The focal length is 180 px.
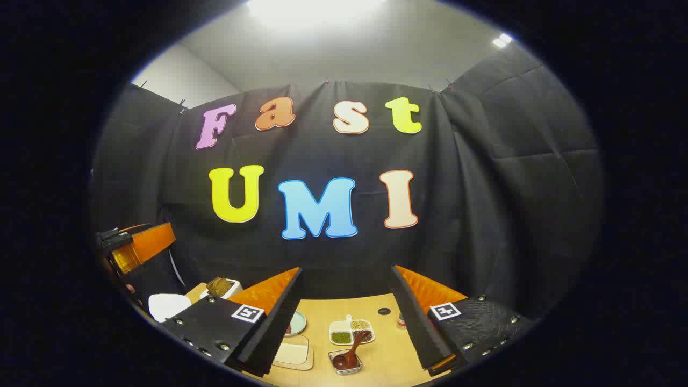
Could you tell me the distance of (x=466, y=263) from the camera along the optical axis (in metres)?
0.61

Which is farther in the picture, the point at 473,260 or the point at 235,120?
the point at 235,120

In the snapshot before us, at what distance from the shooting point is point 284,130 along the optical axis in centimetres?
75.0

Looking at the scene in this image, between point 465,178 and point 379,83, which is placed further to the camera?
point 379,83

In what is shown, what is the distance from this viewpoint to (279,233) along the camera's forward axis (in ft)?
2.35

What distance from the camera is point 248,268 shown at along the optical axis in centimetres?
68.8

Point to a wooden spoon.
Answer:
(352, 349)

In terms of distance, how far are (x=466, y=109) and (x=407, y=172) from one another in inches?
23.19

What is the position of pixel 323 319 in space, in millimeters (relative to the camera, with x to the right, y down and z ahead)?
(-83, 539, 506)

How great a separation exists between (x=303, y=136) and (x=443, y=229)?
2.744 feet

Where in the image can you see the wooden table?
(387,360)

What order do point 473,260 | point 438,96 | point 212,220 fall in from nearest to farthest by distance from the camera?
point 473,260, point 212,220, point 438,96

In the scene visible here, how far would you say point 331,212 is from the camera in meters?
0.74

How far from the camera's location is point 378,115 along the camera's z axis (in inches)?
31.86

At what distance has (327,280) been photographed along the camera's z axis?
71.5 cm

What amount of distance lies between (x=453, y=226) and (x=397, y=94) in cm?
90.6

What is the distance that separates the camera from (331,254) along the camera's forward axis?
72.6 centimetres

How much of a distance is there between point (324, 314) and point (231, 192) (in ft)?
2.45

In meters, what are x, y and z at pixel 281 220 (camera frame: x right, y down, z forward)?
(-0.280, 0.117, 0.720)
